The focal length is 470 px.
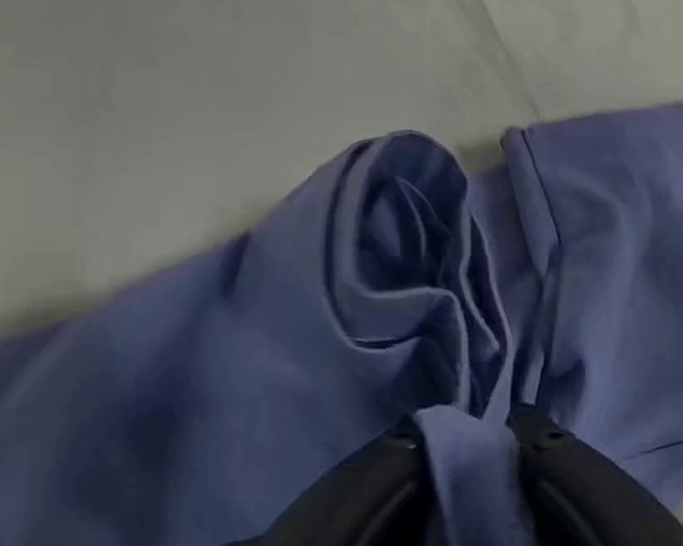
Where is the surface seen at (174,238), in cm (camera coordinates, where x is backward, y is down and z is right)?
(-18.7, -1.2, -6.8)

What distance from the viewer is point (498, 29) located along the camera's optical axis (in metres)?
0.245

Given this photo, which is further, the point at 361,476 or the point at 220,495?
the point at 220,495

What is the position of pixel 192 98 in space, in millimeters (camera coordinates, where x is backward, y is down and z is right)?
(-216, -80, -76)

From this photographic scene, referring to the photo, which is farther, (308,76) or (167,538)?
(308,76)

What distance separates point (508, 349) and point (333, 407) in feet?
0.187

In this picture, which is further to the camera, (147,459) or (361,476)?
(147,459)

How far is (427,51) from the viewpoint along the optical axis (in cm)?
23.3

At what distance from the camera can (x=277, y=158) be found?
203mm

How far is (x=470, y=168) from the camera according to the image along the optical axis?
0.663 feet

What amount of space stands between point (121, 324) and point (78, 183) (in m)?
0.081

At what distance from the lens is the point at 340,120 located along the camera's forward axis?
21.2cm

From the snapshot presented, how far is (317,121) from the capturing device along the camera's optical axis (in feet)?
0.694

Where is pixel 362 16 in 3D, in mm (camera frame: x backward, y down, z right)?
(-243, -145, 6)

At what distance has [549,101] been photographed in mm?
222

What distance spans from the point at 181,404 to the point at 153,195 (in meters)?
0.090

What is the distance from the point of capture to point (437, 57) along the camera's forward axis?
232 millimetres

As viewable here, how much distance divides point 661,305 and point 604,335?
0.033 metres

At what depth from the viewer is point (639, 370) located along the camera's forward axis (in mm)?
147

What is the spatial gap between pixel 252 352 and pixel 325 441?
36 mm

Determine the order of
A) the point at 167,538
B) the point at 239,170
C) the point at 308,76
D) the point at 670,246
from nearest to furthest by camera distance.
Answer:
the point at 167,538 < the point at 670,246 < the point at 239,170 < the point at 308,76

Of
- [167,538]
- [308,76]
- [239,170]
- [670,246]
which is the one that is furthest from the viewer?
[308,76]

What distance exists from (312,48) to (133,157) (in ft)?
0.349
